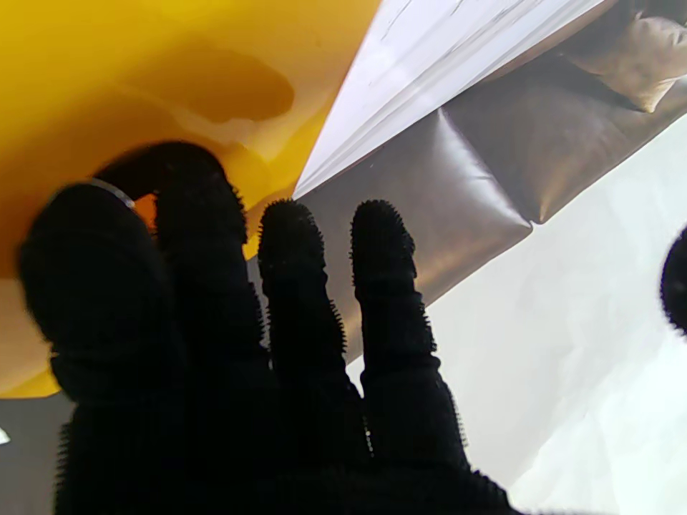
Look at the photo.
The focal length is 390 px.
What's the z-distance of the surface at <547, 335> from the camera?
It's 45.3 cm away.
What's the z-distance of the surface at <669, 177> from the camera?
It's 54.1 cm away.
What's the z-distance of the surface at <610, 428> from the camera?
It's 43.4 cm away.
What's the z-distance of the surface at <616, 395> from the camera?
It's 44.4 cm away.
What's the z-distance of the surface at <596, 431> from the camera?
It's 43.1 cm away.
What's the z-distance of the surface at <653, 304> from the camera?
It's 48.2 cm away.
